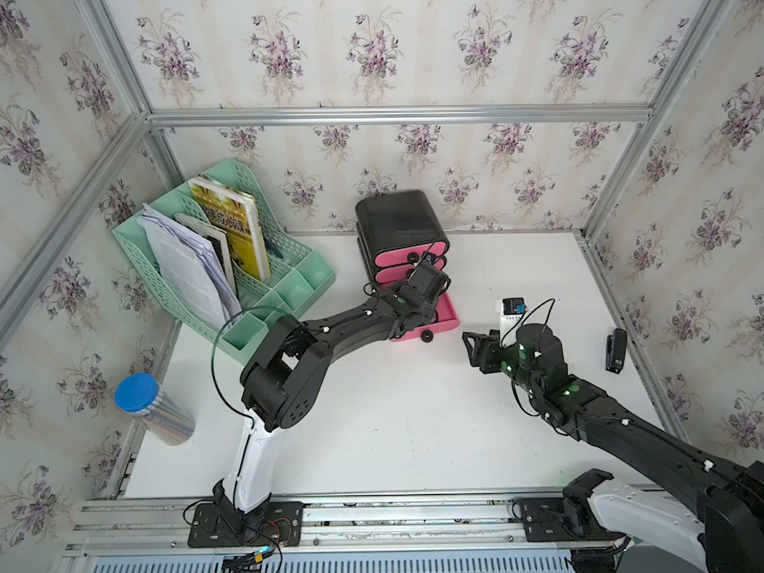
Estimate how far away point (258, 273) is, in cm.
105.5
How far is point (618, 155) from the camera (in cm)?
106.0
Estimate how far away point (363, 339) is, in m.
0.621
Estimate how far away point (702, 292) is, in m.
0.865
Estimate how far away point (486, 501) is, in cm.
78.6
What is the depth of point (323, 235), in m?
1.260
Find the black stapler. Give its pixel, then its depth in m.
(615, 350), 0.947 m
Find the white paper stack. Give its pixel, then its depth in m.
(212, 298), 0.882 m
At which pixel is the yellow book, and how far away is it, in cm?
(231, 210), 94.1 cm
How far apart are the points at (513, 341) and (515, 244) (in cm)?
61.2
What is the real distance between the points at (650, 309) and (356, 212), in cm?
78.8
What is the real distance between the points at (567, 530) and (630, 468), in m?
0.288
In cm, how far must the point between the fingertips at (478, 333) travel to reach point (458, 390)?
15.7
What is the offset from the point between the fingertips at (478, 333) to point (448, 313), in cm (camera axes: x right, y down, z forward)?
-3.4, -2.3, 17.2
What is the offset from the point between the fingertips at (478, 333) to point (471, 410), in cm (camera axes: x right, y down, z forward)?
-0.6, 17.4, 3.4
